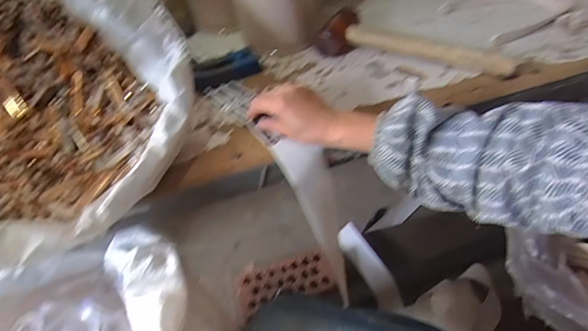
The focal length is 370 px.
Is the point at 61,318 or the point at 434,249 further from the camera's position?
the point at 434,249

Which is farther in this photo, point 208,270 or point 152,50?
point 208,270

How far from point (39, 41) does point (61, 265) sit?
0.308m

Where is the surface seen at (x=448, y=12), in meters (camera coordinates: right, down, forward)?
(0.279, -0.276, 0.672)

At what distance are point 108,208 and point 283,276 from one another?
59.0 cm

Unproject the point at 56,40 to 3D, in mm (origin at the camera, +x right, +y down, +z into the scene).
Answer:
(-328, -173, 527)

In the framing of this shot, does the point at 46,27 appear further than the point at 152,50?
Yes

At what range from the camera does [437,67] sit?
1.819 feet

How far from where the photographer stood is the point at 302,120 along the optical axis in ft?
1.434

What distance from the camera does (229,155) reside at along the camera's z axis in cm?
46.8

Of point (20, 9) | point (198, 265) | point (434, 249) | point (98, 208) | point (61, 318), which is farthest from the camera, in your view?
point (198, 265)

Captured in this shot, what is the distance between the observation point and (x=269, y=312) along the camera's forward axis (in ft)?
1.571

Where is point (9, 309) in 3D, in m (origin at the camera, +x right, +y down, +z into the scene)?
(-0.324, 0.164, 0.430)

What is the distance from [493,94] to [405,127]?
0.223 meters

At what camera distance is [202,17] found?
27.92 inches

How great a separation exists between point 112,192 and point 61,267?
164mm

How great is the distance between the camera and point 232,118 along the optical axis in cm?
52.7

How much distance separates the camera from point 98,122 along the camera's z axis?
1.528ft

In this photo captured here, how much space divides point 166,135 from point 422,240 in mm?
750

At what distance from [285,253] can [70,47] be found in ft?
2.906

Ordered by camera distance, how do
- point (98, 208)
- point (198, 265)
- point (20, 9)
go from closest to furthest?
point (98, 208)
point (20, 9)
point (198, 265)

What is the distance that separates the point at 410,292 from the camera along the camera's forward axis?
908mm

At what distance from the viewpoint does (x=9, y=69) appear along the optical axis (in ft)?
1.664
